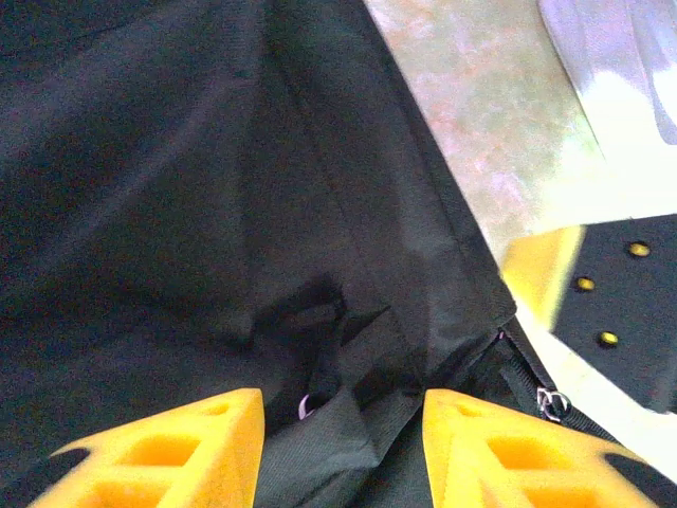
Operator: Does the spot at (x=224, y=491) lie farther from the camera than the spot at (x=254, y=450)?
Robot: No
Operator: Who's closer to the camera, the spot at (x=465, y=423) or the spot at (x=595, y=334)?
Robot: The spot at (x=465, y=423)
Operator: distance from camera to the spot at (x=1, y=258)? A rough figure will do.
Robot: Approximately 13 cm
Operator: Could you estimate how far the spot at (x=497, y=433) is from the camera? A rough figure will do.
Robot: Approximately 7 cm
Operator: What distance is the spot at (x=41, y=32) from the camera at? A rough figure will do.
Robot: Approximately 14 cm
